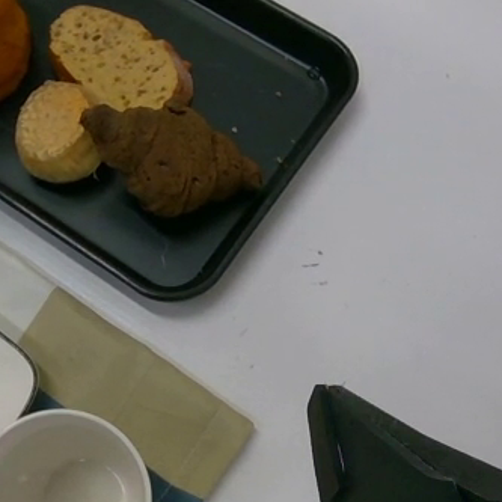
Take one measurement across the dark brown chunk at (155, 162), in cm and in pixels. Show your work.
Physical size: about 6.5 cm
Opposite edges: (126, 187), (205, 121)
Size in the image = sqrt((205 - 126)^2 + (187 - 121)^2) = 103 px
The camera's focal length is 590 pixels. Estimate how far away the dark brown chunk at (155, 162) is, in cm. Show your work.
Depth = focal length * physical size / size in the image = 590 * 6.5 / 103 = 37.2 cm
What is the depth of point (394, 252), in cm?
39.4
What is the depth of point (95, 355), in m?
0.360
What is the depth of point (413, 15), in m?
0.452
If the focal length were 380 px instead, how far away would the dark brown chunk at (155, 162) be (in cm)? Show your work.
Depth = focal length * physical size / size in the image = 380 * 6.5 / 103 = 24.0 cm
